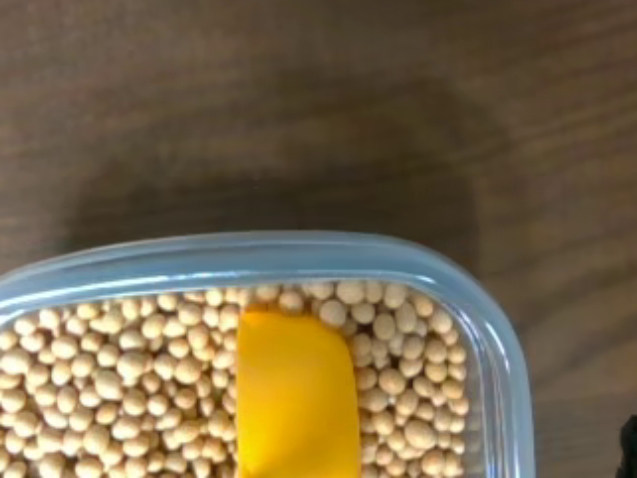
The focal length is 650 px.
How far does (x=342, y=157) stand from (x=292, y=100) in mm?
26

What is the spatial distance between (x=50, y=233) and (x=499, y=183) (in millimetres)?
160

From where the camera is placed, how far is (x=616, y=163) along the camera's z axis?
0.766 feet

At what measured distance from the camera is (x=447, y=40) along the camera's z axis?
22.8cm

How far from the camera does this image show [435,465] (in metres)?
0.182

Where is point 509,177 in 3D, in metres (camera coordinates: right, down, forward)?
(0.066, -0.021, 0.232)

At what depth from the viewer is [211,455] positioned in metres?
0.179

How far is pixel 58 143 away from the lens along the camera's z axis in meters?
0.223

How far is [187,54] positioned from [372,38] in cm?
6.4

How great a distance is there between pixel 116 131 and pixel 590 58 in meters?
0.166

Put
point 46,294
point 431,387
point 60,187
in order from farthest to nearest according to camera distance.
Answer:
point 60,187
point 431,387
point 46,294

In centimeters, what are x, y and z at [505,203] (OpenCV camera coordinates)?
(6.5, -1.2, 23.3)

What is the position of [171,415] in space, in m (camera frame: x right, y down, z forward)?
(-0.041, 0.049, 0.176)

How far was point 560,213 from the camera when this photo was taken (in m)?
0.234

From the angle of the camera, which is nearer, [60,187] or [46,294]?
[46,294]

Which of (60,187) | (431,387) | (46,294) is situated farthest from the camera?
(60,187)

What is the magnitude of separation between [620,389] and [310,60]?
0.536 ft

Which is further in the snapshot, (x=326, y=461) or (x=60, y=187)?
(x=60, y=187)

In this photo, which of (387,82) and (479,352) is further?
(387,82)

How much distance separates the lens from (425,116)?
229mm

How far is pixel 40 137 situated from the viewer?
223mm

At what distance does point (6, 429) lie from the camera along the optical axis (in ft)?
0.563

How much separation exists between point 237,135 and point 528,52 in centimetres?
10.4
